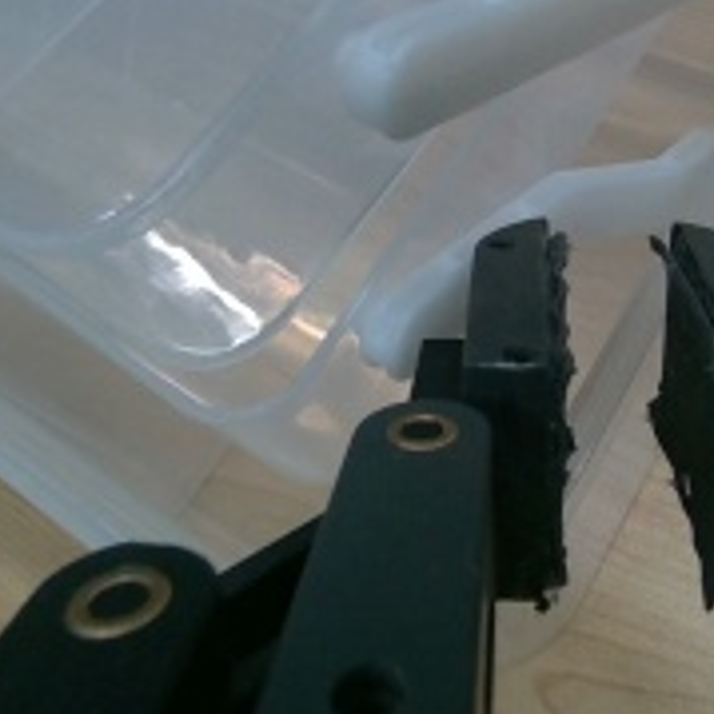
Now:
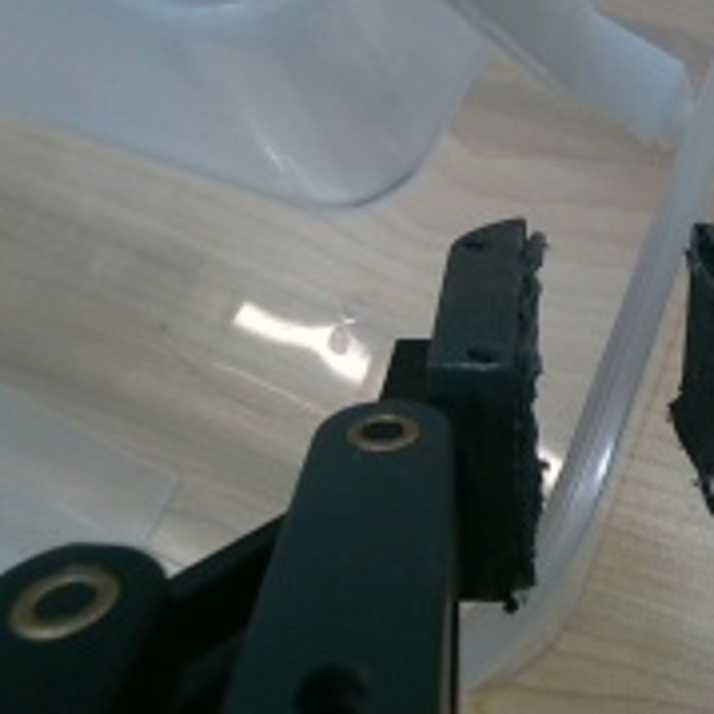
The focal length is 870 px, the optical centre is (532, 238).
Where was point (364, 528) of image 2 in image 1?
on the gripper
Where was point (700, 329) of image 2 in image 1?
on the gripper
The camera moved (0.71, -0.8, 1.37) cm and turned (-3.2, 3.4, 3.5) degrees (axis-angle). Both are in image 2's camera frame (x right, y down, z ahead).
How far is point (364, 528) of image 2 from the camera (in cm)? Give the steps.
Same point in image 1: it moves with the camera, so can't triangulate
Depth ≈ 6.0 cm
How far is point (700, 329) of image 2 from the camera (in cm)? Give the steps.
Same point in image 1: it moves with the camera, so can't triangulate
Depth ≈ 9.7 cm
